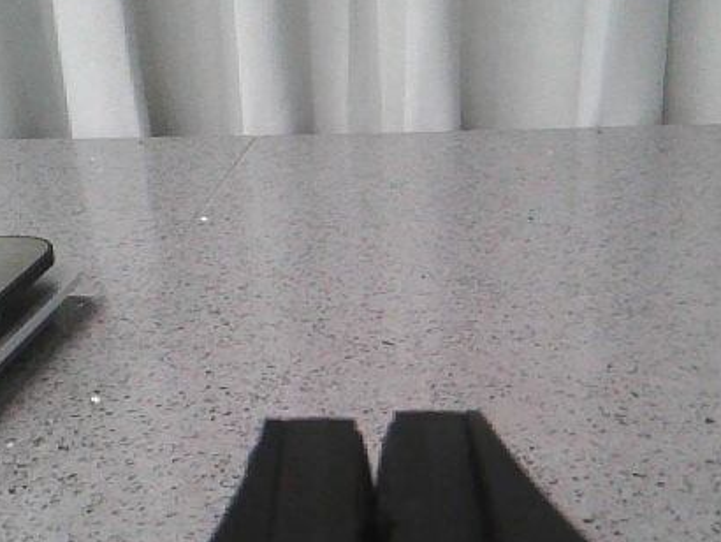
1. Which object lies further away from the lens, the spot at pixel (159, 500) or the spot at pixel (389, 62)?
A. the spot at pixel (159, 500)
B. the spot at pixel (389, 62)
B
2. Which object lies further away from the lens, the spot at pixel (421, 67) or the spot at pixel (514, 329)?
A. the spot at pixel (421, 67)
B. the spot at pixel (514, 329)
A
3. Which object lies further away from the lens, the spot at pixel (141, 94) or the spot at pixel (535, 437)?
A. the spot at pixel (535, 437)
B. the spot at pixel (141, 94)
B
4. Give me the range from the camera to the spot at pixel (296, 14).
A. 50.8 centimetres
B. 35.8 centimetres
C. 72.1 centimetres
C
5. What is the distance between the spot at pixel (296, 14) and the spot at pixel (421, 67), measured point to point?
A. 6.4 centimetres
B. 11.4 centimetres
B
